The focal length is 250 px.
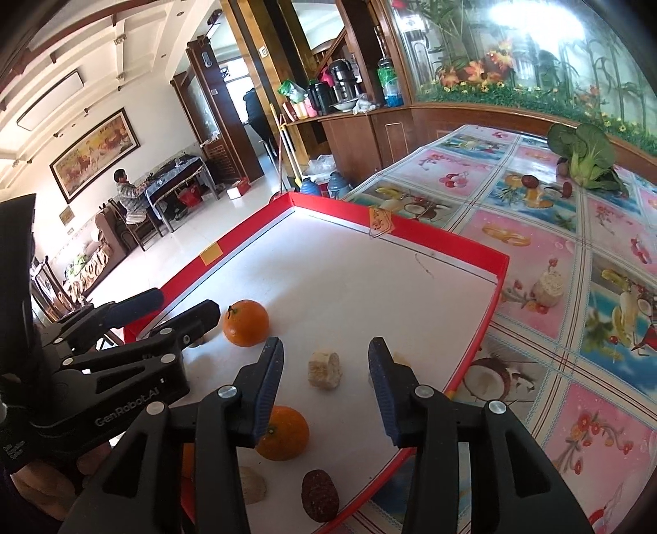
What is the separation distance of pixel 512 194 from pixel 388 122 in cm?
121.3

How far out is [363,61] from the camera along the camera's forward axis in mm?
1039

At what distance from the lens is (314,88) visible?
1.261 metres

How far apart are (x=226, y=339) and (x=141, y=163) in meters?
4.939

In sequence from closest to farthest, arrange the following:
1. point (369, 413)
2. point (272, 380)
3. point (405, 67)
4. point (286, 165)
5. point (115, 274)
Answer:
1. point (272, 380)
2. point (369, 413)
3. point (405, 67)
4. point (286, 165)
5. point (115, 274)

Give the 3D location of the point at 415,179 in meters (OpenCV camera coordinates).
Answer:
(0.123, -0.134, 0.313)

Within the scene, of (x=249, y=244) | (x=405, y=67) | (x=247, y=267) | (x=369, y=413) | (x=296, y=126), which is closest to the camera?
(x=369, y=413)

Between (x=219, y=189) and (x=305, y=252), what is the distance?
381.7 cm

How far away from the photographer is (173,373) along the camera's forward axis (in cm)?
8.8

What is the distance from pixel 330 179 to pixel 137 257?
2.970 metres

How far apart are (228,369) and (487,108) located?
4.319ft

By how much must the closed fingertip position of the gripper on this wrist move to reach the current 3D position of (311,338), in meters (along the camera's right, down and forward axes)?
(-0.011, 0.006, 0.045)

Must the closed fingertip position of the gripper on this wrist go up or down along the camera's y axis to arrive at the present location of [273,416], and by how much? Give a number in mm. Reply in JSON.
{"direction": "down", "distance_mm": 33}

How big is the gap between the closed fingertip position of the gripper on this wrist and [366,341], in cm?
4.3

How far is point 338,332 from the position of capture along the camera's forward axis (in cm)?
17.3

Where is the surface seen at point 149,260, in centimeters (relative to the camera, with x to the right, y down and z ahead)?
(-214.9, -21.0, 253.6)

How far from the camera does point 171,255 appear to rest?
7.771 feet

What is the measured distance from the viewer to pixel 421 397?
0.071 m

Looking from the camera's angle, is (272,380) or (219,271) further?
(219,271)

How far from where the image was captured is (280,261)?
0.810 ft

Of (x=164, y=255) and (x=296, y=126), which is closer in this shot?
(x=296, y=126)

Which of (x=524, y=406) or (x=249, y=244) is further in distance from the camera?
(x=249, y=244)

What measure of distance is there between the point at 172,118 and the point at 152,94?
71.4 cm

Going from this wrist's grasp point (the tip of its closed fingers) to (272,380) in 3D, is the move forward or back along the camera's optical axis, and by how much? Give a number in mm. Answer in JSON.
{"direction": "back", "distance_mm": 39}

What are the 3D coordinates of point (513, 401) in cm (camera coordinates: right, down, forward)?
(10.9, 7.2, 10.3)

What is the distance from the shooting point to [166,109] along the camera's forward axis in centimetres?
315.6

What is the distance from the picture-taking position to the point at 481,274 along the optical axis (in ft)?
0.553
